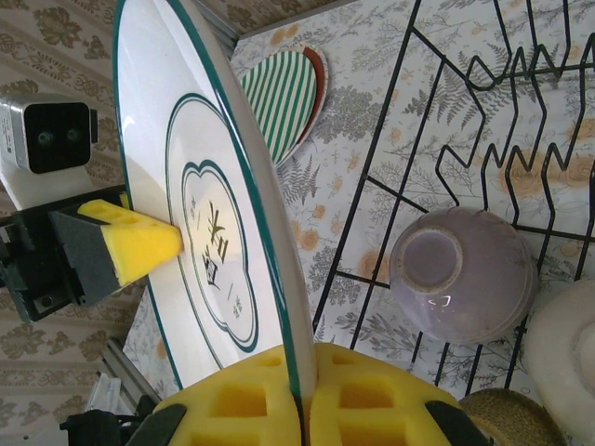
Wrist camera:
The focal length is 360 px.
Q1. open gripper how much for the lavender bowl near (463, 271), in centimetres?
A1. Somewhere near 10.1 centimetres.

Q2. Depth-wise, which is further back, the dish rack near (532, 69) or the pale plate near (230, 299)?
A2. The dish rack is deeper.

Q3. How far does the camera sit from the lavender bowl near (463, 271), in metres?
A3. Its depth is about 0.250 metres.

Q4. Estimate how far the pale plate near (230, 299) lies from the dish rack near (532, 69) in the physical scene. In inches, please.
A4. The distance is about 14.5 inches.

